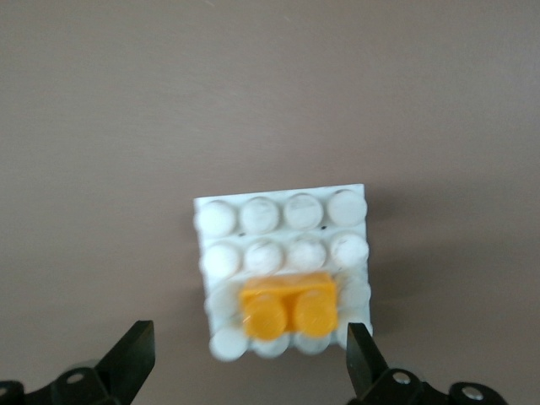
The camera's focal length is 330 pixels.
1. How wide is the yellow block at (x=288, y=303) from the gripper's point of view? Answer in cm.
3.8 cm
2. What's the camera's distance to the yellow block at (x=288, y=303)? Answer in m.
0.209 m
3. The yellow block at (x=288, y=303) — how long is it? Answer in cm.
5.9 cm
